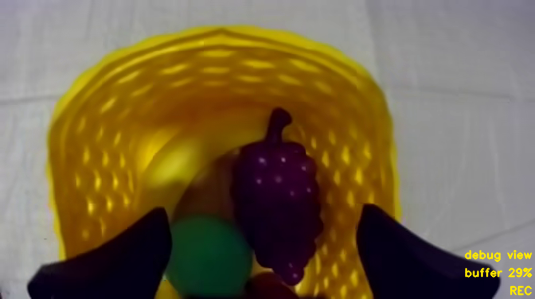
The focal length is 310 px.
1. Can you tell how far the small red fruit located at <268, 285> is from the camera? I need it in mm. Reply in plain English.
I'd estimate 212 millimeters.
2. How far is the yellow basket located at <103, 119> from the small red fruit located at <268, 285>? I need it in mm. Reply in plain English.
Estimated: 159 millimeters.
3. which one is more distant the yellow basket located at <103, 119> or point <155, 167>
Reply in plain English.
Point <155, 167>, by depth.
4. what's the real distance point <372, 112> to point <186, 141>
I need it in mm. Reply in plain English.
Straight line: 123 millimeters.
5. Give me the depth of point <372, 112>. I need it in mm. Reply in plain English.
Depth: 174 millimeters.
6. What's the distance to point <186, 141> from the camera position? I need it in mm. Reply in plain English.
Roughly 205 millimeters from the viewpoint.
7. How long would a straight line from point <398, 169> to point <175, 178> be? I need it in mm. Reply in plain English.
My estimate is 200 millimeters.
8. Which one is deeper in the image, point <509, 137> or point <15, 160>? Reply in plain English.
That would be point <509, 137>.
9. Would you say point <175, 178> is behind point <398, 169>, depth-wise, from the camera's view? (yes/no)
No
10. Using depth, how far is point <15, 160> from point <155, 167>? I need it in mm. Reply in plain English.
Just about 149 millimeters.
